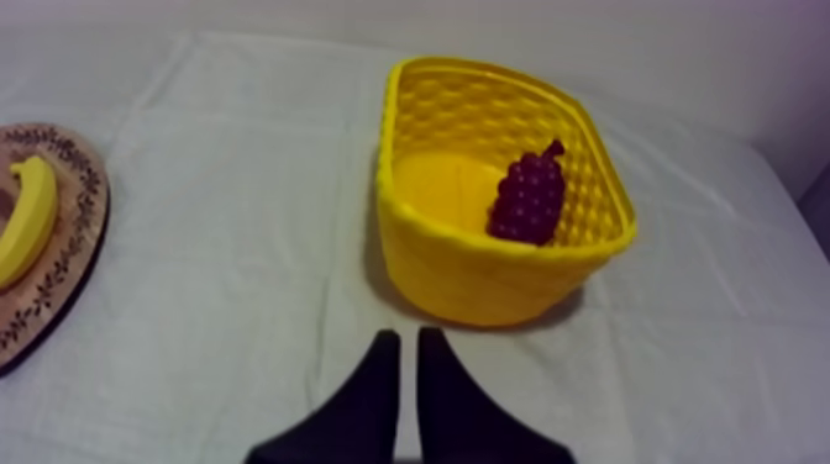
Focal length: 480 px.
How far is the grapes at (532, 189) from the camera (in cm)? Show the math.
Actual span ≈ 5.8 cm
Edges: (498, 184), (563, 195)
Apparent span = √((563 − 498)² + (195 − 184)²) = 66 px
Distance from the camera = focal length × actual span ÷ apparent span = 480 × 5.8 ÷ 66 = 42.2 cm
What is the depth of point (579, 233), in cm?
39.1
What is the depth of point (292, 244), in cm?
38.0
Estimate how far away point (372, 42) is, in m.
0.628
